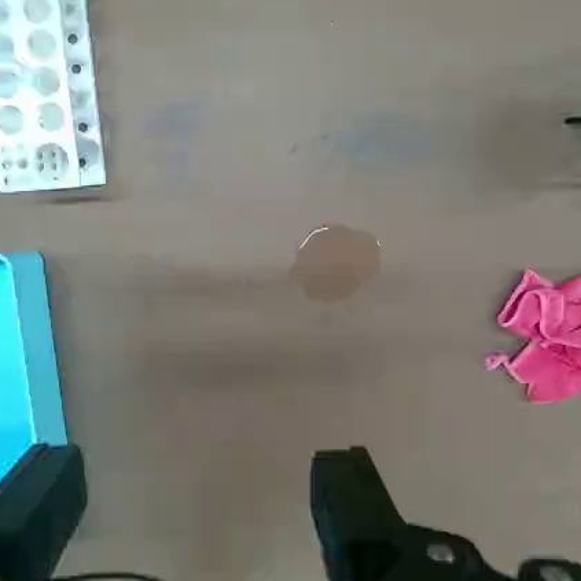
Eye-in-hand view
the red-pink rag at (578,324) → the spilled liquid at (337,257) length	26.2 centimeters
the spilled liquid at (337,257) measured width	8.5 centimeters
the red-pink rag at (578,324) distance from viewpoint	55.1 centimeters
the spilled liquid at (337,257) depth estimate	56.2 centimeters
